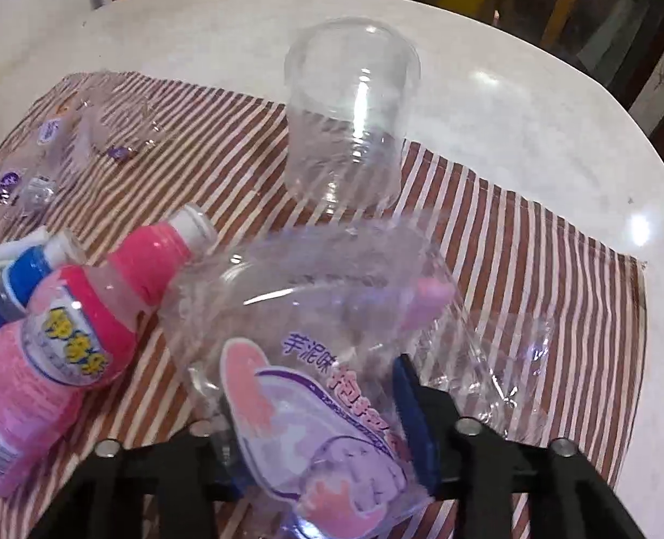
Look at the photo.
* **striped cloth position in the image:** (521, 248)
